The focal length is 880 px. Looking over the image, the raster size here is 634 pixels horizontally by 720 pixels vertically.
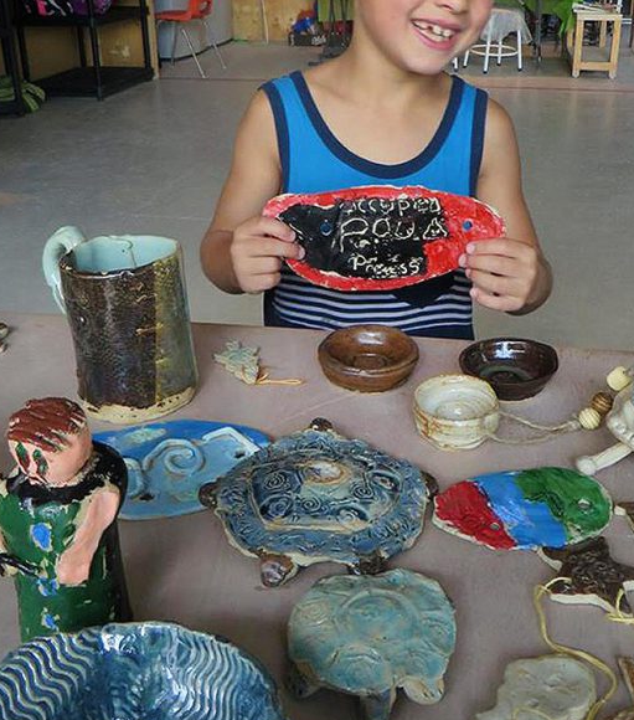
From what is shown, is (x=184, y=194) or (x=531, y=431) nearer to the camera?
(x=531, y=431)

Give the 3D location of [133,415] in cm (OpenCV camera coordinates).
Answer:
(-18, 5, 88)

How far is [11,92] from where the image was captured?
5333mm

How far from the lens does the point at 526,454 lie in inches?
32.1

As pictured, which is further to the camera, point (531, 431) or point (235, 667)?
point (531, 431)

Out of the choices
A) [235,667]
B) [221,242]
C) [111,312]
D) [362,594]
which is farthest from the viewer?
[221,242]

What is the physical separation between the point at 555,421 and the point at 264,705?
492 millimetres

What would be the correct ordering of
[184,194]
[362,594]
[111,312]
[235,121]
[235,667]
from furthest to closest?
[235,121]
[184,194]
[111,312]
[362,594]
[235,667]

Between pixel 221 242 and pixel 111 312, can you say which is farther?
pixel 221 242

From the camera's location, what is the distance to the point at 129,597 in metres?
0.65

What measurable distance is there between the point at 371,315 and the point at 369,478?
1.86 ft

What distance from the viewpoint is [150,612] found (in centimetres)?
64

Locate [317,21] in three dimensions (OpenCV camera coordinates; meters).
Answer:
(0.00, -3.04, 7.74)

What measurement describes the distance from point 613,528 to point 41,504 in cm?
45

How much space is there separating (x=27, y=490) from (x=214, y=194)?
333 cm

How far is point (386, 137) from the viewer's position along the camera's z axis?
130 cm

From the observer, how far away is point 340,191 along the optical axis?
1017mm

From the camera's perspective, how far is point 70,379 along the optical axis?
967mm

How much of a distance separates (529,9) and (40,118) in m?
4.21

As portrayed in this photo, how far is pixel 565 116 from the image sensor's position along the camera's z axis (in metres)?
5.11

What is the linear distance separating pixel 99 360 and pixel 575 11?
629 centimetres

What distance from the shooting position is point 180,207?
3580 millimetres

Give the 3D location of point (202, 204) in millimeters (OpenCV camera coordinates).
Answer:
(-474, -647, 3624)
